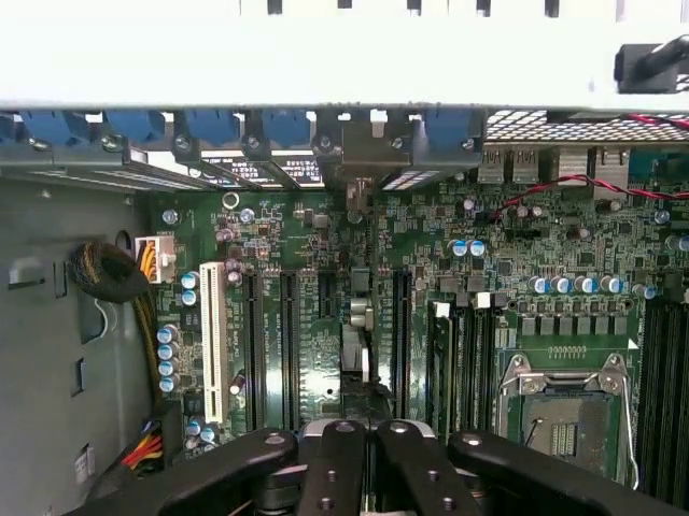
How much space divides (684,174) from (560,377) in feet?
0.427

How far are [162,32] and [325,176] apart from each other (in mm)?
102

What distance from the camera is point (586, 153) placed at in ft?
0.658

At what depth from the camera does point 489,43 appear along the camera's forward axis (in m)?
0.078

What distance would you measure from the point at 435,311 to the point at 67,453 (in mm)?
174

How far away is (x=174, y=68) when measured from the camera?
3.05 inches

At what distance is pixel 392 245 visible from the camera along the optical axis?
0.232 m

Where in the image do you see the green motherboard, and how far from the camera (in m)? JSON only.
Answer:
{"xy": [323, 269], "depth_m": 0.232}

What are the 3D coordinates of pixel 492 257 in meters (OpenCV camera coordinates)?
(0.082, -0.003, 0.233)

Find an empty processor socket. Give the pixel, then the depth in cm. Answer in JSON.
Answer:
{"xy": [564, 414], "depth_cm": 24.1}

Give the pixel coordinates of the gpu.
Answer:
(362, 344)

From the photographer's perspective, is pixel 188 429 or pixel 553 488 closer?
pixel 553 488

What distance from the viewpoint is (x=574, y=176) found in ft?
0.653

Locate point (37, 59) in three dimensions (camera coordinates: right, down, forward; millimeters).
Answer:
(-56, -37, 77)

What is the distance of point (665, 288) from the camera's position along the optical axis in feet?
0.767

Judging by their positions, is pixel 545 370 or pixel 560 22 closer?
pixel 560 22

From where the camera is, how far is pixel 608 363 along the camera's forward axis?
0.783ft

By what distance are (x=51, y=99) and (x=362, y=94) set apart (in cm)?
5.8

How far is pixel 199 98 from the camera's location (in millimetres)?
78

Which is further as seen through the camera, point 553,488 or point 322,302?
point 322,302
